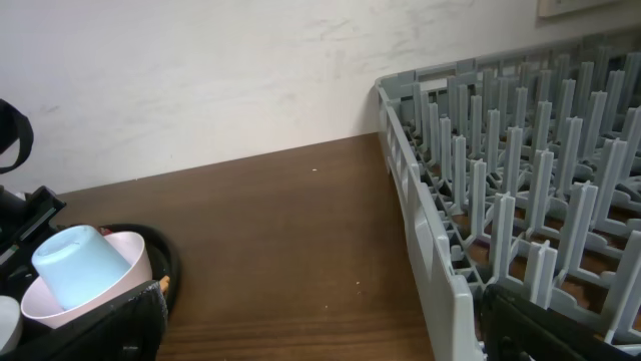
How far forward must the end effector still travel before its fingertips draw level with the cup at (78,262)? Tell me briefly.
0.186 m from the fingertips.
Give the lateral move that would center the gripper on the cup at (78,262). Tell me briefly.
Probably 0.241 m left.
Is the bowl at (41,307) inside 0.7 m of the manipulator's finger tips?
Yes.
